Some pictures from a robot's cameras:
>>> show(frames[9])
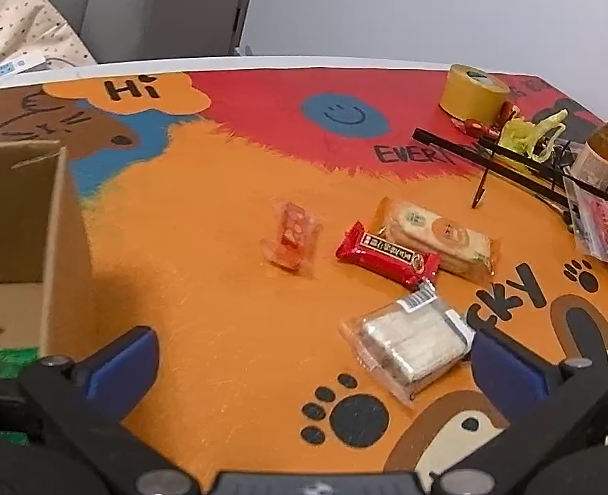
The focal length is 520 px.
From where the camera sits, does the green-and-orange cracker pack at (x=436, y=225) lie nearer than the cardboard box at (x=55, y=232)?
No
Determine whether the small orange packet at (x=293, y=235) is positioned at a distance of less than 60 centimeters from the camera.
Yes
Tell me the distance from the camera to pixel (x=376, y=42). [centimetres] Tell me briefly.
The z-distance from the camera to pixel (x=376, y=42) is 136.1 centimeters.
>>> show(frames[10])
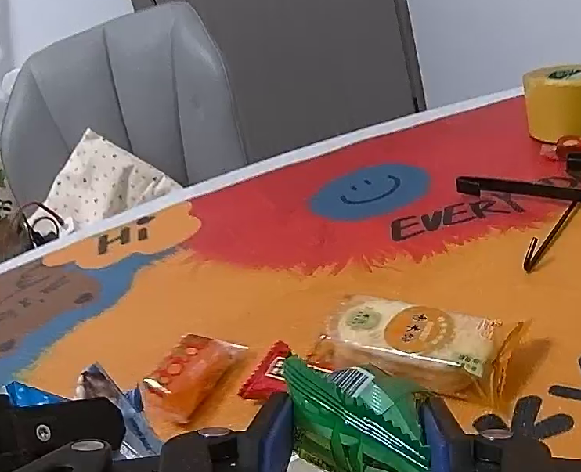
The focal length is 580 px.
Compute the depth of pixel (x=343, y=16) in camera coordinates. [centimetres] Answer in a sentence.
Relative to the camera, pixel (x=343, y=16) sits at a depth of 191.7 centimeters.
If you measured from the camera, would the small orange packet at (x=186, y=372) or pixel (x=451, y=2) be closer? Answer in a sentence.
Of the small orange packet at (x=186, y=372) and pixel (x=451, y=2), the shallower in depth is the small orange packet at (x=186, y=372).
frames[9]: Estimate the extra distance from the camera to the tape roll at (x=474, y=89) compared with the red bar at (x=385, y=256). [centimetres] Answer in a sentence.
With the red bar at (x=385, y=256) set to zero depth, the tape roll at (x=474, y=89) sits at 21.6 centimeters.
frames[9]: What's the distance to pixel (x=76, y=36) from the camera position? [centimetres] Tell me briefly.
Pixel (x=76, y=36) has a depth from the camera of 87.8 centimeters.
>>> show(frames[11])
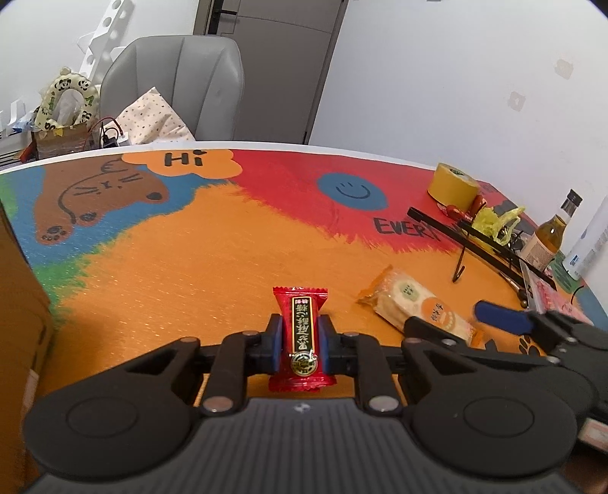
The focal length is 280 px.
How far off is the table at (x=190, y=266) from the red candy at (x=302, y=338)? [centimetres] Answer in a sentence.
distance from the red candy at (x=302, y=338) to the table at (x=190, y=266) is roughly 11.9 centimeters
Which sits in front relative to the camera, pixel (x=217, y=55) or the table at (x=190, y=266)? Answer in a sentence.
Of the two, pixel (x=217, y=55) and the table at (x=190, y=266), the one nearest the camera is the table at (x=190, y=266).
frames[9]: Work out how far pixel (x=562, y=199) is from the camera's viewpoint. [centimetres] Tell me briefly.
Pixel (x=562, y=199) appears at a camera distance of 49.9 centimeters.
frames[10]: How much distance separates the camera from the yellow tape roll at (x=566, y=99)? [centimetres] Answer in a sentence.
The estimated depth of the yellow tape roll at (x=566, y=99) from the camera is 42.4 centimeters.
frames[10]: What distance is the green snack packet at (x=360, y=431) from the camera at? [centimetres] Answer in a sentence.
The green snack packet at (x=360, y=431) is at a depth of 12.3 centimeters.
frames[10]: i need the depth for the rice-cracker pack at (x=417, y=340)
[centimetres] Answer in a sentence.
The distance between the lens and the rice-cracker pack at (x=417, y=340) is 25.8 centimeters.
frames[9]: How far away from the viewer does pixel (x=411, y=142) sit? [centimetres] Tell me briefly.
The camera's distance to pixel (x=411, y=142) comes out to 53.2 centimeters.
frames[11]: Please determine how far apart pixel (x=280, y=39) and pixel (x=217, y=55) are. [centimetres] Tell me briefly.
The distance separating pixel (x=280, y=39) and pixel (x=217, y=55) is roughly 98.5 centimeters.
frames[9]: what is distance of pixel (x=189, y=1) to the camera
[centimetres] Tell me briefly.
The camera sees pixel (x=189, y=1) at a depth of 189.3 centimeters.
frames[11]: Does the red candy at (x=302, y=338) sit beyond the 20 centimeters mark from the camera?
No
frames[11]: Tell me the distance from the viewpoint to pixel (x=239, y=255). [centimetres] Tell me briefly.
Measured from the camera, pixel (x=239, y=255) is 22.8 centimeters away.
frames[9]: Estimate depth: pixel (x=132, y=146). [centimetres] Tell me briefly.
Pixel (x=132, y=146) is at a depth of 41.3 centimeters.
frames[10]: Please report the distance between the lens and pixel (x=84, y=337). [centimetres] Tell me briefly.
The camera's distance to pixel (x=84, y=337) comes out to 38.8 centimeters.
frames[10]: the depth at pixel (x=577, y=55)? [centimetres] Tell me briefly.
The camera sees pixel (x=577, y=55) at a depth of 103.3 centimeters.
